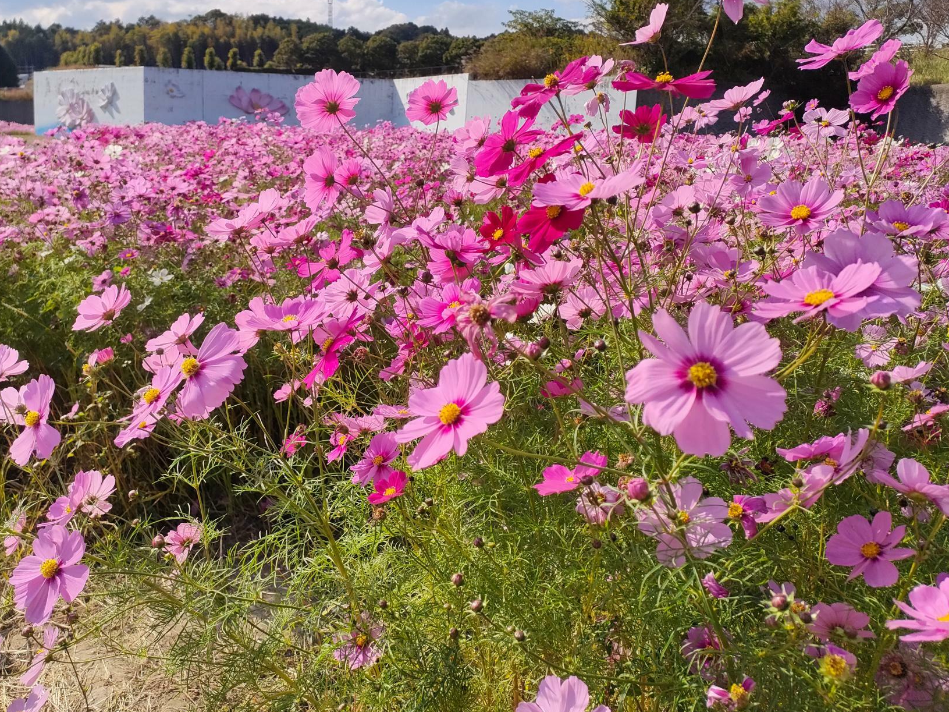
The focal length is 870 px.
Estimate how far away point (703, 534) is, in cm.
54.6
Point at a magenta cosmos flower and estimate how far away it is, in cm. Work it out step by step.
Position in the image: (707, 380)
Endpoints: (631, 369), (785, 390)
Apparent span = √((785 − 631)² + (390 − 369)²) = 155 px
Physical span ≈ 7.8 cm
Distance = focal length × physical span / apparent span = 870 × 7.8 / 155 = 43.8 cm
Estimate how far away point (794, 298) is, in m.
0.49
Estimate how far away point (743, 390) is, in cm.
43.6
